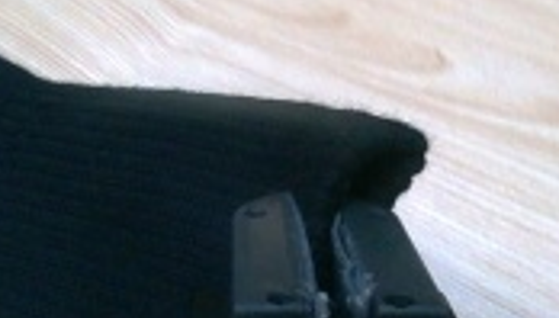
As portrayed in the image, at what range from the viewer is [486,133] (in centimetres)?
23.8

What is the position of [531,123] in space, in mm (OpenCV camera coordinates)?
(83, -11, 239)

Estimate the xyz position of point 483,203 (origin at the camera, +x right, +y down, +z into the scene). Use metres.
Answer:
(0.063, 0.014, 0.222)

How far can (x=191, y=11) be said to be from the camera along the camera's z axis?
0.281m

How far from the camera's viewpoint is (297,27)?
272 millimetres

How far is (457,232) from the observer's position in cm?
21.6

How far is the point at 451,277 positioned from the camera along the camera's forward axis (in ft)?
0.678

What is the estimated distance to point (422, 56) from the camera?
0.260 meters

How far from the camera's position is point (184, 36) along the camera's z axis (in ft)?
0.896

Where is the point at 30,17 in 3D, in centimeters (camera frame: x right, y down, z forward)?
(-10.2, -5.7, 28.5)

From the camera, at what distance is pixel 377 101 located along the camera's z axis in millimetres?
248

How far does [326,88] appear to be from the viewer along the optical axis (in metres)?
0.253

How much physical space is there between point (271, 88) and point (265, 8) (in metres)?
0.042
